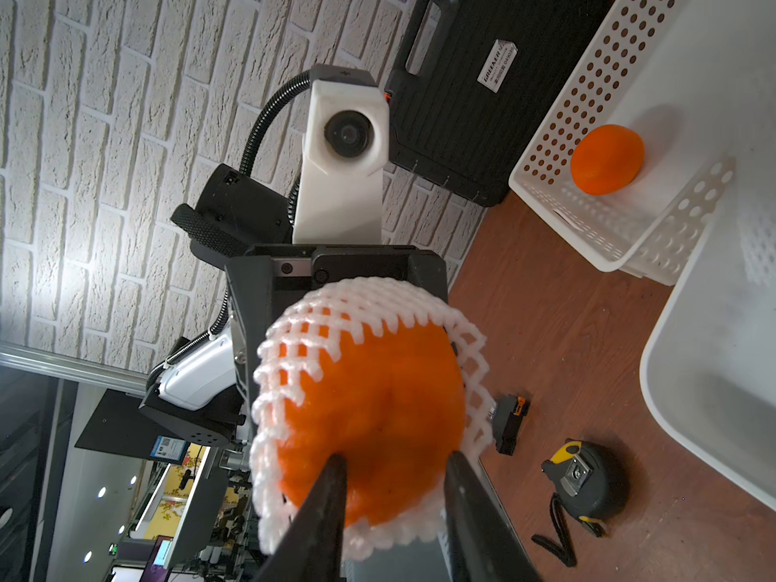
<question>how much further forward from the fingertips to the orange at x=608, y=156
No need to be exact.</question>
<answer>13 inches</answer>
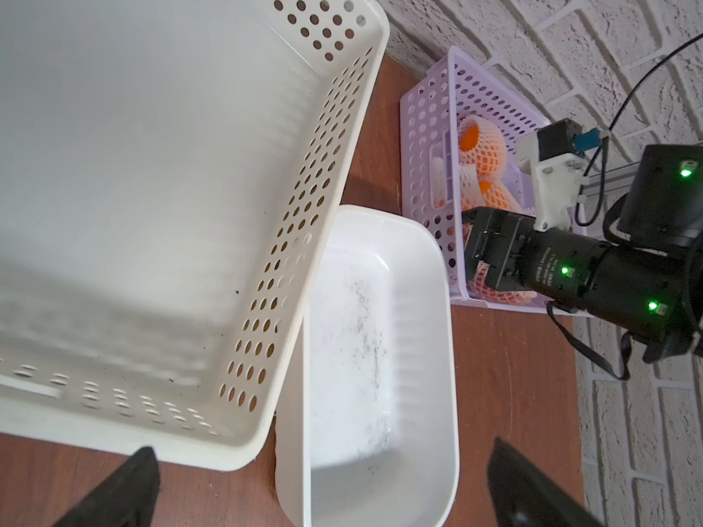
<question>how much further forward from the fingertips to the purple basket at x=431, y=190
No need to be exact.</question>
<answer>11 inches</answer>
